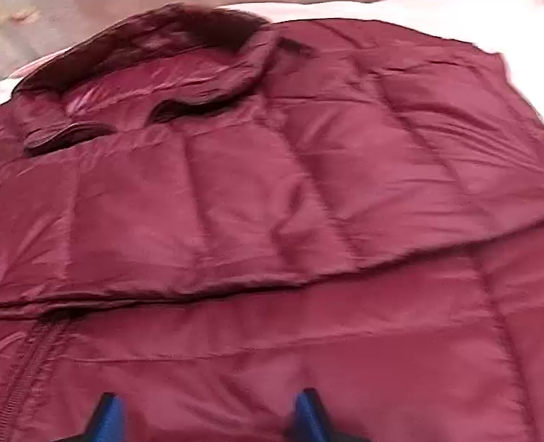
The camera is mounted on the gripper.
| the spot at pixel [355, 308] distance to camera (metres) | 0.148 |
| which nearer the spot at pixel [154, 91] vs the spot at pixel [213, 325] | spot at pixel [213, 325] |
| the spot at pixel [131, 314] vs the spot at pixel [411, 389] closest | spot at pixel [411, 389] |
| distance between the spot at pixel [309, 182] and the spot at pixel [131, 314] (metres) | 0.104 |
